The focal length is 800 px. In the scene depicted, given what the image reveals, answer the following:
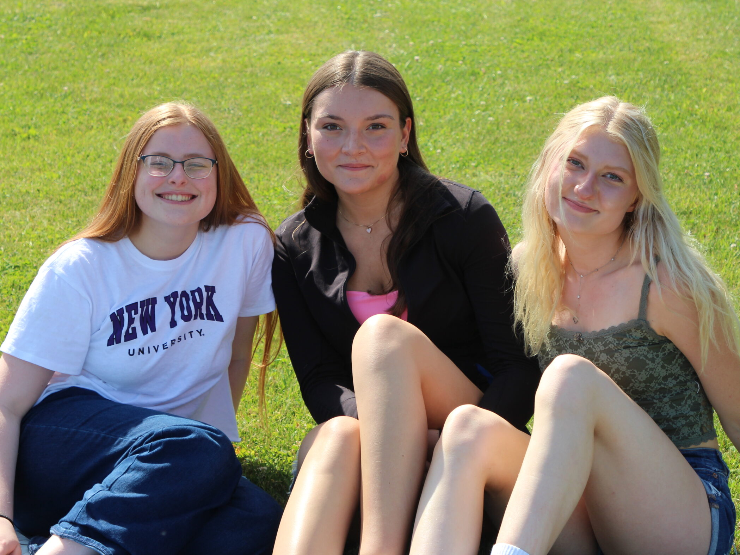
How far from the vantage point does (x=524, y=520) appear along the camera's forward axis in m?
2.32

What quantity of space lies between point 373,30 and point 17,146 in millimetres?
5481

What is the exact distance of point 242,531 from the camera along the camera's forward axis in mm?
2931

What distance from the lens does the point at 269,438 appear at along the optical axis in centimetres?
394

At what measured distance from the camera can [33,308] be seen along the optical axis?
2.89 metres

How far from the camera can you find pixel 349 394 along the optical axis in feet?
10.2

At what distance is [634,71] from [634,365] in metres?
7.45

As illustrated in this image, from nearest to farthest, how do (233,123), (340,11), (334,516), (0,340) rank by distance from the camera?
(334,516)
(0,340)
(233,123)
(340,11)

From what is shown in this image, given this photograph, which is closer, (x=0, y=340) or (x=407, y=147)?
(x=407, y=147)

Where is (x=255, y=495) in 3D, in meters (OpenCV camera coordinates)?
(-0.44, 0.83, 3.07)

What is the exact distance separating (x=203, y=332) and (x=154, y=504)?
743 mm

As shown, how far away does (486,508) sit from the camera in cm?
283

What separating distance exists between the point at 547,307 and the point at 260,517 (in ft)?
4.32

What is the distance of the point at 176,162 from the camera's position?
123 inches

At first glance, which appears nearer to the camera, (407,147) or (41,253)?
(407,147)

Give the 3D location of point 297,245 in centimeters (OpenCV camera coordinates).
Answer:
(-31, -13, 341)

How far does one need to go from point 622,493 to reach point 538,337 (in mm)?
665

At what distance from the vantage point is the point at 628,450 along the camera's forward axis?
2.47m

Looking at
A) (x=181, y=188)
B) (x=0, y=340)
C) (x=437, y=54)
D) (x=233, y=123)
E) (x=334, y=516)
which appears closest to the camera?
(x=334, y=516)

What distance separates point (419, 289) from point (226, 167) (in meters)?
0.94

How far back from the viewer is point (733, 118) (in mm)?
7854

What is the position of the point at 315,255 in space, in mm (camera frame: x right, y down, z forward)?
(-224, -91, 3327)
